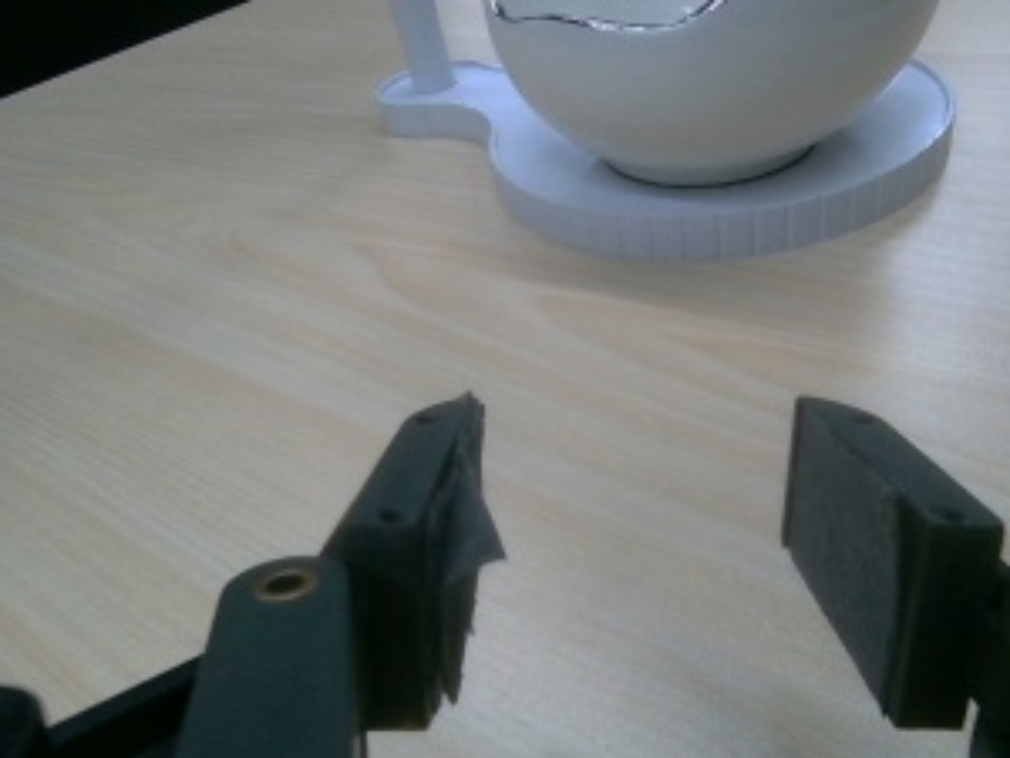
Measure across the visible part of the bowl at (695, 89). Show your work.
Real size: about 10.2 cm
Edges: (520, 92), (880, 92)
Size in pixels = 880 - 520 = 360 px
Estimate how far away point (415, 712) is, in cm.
7.4
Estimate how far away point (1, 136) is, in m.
0.44
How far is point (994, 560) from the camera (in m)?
0.07
